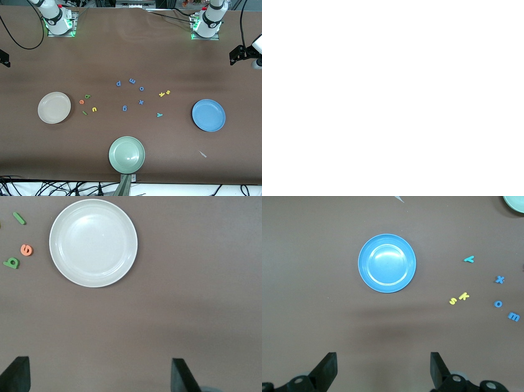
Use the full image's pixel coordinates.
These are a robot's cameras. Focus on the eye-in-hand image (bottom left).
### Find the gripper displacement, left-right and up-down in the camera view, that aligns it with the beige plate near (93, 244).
left 0.043 meters, up 0.087 meters

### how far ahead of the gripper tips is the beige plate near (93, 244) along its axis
0.410 meters

